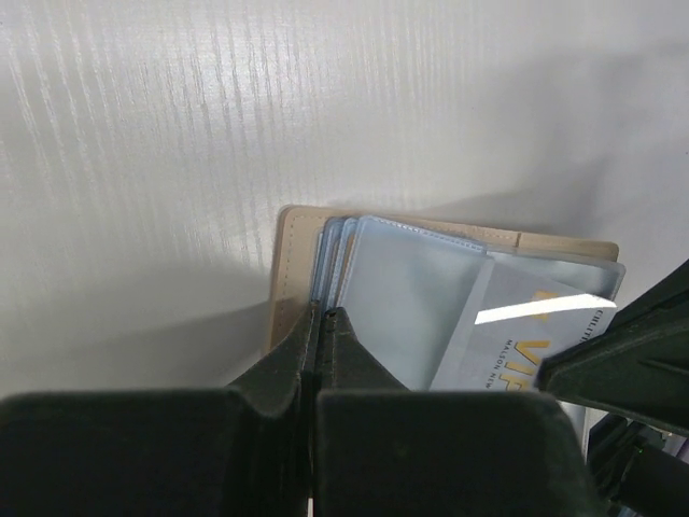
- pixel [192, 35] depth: 11.4 centimeters.
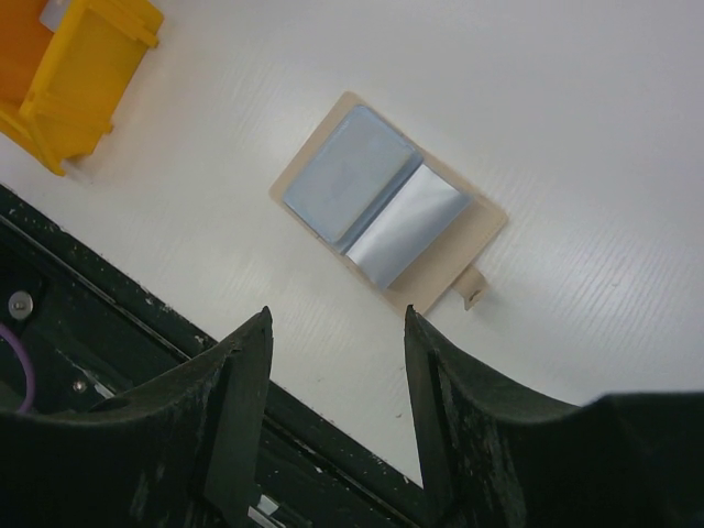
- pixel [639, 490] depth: 3.2 centimeters.
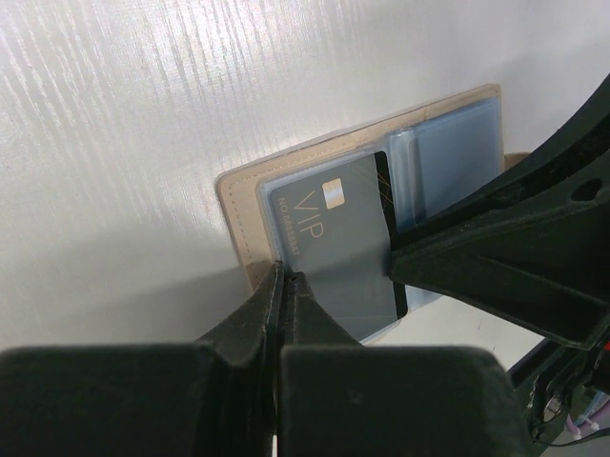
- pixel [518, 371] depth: 31.5 centimeters.
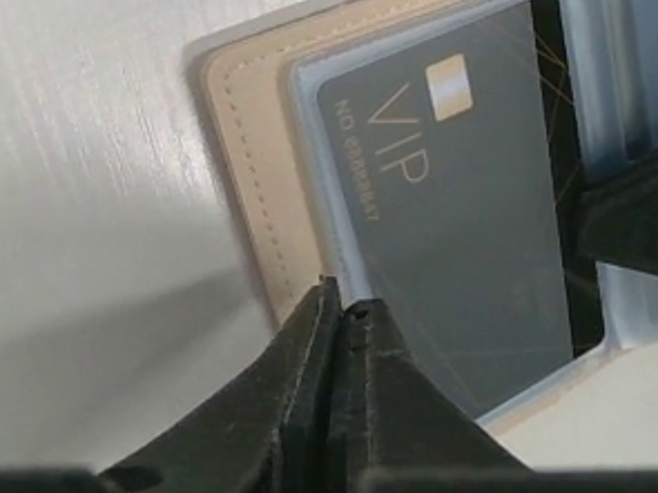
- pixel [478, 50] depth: 16.6 centimeters.
